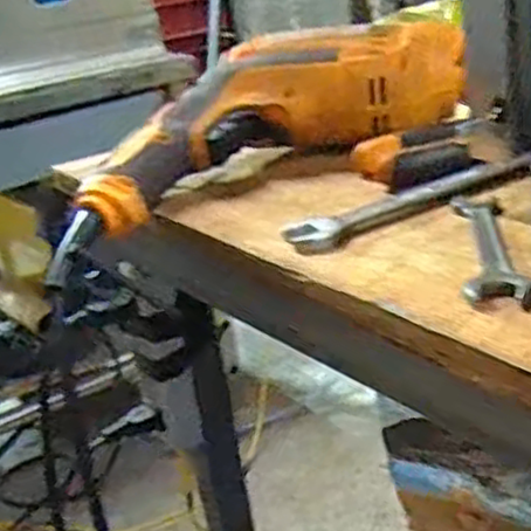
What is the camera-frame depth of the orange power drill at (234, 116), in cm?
47.7
